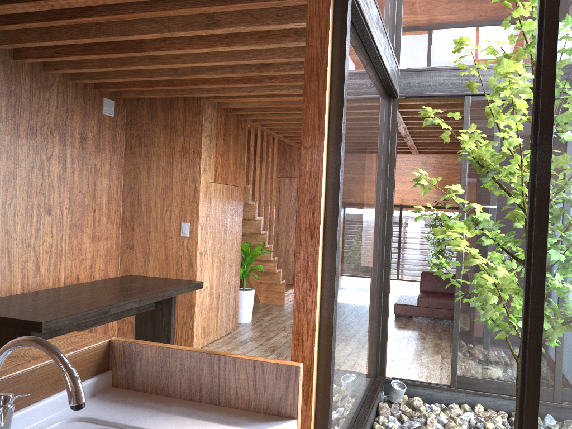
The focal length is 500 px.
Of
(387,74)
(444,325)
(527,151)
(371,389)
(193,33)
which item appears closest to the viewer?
(527,151)

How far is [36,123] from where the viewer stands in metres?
3.72

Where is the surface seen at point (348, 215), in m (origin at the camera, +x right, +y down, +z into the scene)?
(0.29, -0.01, 2.62)

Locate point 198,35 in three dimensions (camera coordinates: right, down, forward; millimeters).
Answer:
(-590, -1123, 3058)

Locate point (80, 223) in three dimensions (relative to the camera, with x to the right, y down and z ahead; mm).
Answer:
(-1817, 54, 4206)

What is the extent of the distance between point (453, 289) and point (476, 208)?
3726 mm

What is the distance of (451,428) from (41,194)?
3.43m

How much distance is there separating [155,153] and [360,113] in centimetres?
247

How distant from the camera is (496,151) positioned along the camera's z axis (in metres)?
3.77

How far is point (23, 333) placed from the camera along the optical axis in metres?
2.61

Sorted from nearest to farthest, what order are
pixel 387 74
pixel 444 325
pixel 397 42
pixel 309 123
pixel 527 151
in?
pixel 309 123, pixel 527 151, pixel 387 74, pixel 397 42, pixel 444 325

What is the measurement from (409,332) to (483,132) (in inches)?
106

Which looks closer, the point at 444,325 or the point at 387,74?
the point at 387,74

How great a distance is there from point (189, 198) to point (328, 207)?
2.70 metres

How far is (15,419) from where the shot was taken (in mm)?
1077

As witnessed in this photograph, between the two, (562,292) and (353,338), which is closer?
(562,292)

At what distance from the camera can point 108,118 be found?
449 centimetres

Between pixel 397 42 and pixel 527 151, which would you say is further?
pixel 397 42

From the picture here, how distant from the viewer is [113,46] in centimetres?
324

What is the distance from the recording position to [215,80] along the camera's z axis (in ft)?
12.9

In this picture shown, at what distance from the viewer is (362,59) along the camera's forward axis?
279 centimetres

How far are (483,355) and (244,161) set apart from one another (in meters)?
3.06

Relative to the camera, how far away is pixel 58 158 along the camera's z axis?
3.94 m
